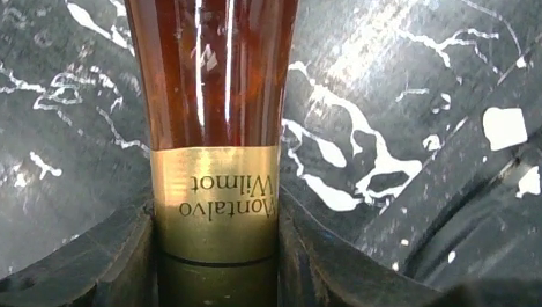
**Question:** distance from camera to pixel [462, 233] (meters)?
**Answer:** I'd say 0.239 m.

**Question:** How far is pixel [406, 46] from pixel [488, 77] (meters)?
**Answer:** It comes to 0.037 m.

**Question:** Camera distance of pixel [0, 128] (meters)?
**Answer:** About 0.210 m from the camera.

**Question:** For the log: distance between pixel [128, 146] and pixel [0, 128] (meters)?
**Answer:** Best guess: 0.058 m.

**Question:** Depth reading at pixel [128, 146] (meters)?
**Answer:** About 0.215 m.

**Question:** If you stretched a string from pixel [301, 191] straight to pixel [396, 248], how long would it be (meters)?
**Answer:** ~0.057 m

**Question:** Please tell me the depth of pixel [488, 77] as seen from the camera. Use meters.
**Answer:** Maybe 0.214 m.

